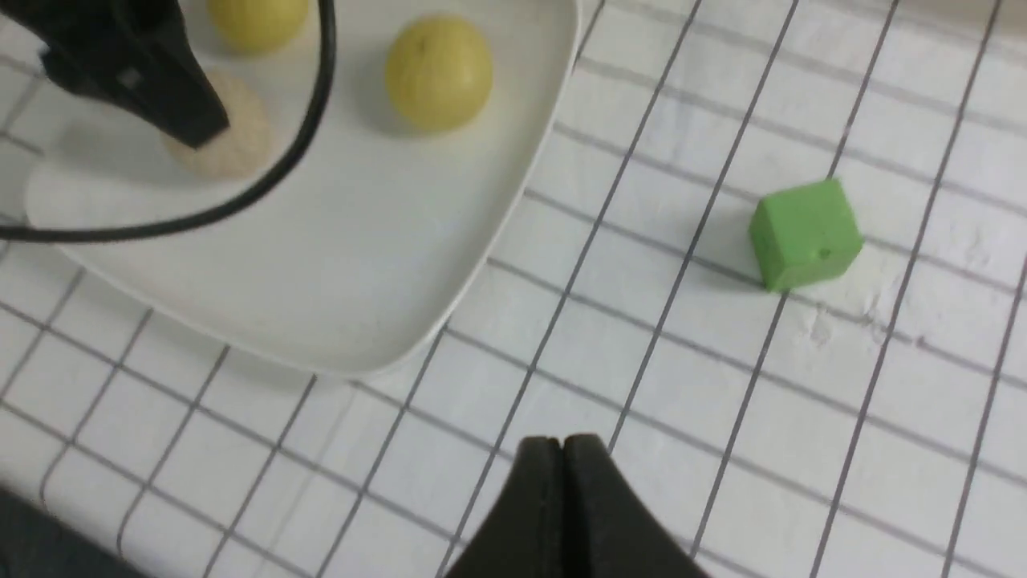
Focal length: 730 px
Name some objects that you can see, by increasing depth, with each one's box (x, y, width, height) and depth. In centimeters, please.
1. green cube: [749, 179, 114, 112], 32.1 cm
2. yellow round fruit: [386, 14, 107, 118], 34.8 cm
3. white plate: [26, 0, 552, 377], 37.3 cm

